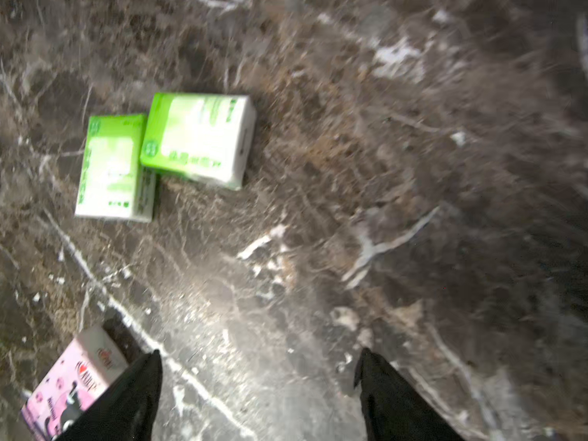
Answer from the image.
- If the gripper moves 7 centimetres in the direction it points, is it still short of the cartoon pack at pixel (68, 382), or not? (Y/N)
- N
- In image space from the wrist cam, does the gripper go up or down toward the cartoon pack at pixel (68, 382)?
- Down in the wrist-cam view.
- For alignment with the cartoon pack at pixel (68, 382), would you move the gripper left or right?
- Pretty sure it's left.
